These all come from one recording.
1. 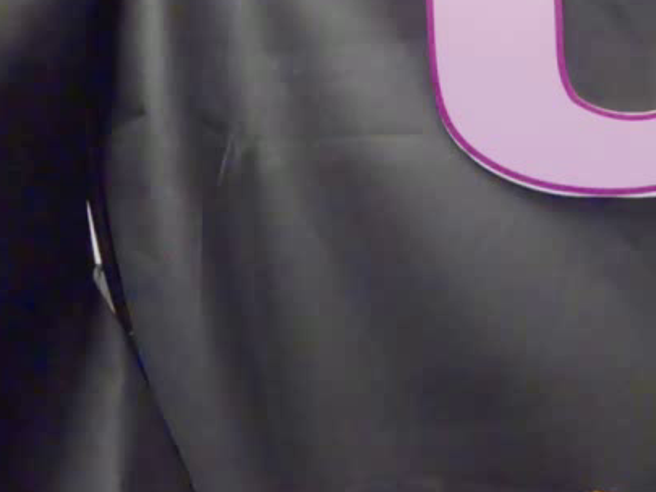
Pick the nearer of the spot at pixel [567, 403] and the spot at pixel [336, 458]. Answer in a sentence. Measured from the camera, the closer of the spot at pixel [567, 403] and the spot at pixel [336, 458] is the spot at pixel [567, 403].
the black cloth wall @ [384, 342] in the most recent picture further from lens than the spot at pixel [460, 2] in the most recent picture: yes
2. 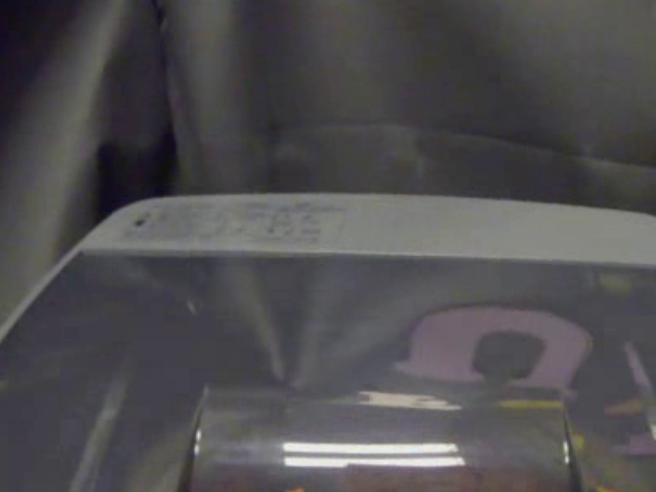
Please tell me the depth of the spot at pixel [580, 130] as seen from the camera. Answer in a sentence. The spot at pixel [580, 130] has a depth from the camera of 12.4 inches.
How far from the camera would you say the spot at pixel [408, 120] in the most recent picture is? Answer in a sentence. From the lens, the spot at pixel [408, 120] in the most recent picture is about 13.4 inches away.
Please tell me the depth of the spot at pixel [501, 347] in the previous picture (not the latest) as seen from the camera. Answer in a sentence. Seen from the camera, the spot at pixel [501, 347] in the previous picture (not the latest) lies at a depth of 13.2 inches.
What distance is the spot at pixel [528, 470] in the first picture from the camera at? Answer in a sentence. From the lens, the spot at pixel [528, 470] in the first picture is about 13.3 inches away.
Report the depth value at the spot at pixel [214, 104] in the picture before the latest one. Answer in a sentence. Relative to the camera, the spot at pixel [214, 104] in the picture before the latest one sits at a depth of 14.4 inches.
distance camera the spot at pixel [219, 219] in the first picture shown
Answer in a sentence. The z-distance from the camera to the spot at pixel [219, 219] in the first picture shown is 14.7 inches.
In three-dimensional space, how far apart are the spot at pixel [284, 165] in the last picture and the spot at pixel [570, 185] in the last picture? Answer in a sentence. The spot at pixel [570, 185] in the last picture lies at a distance from the spot at pixel [284, 165] in the last picture of about 7.8 inches.
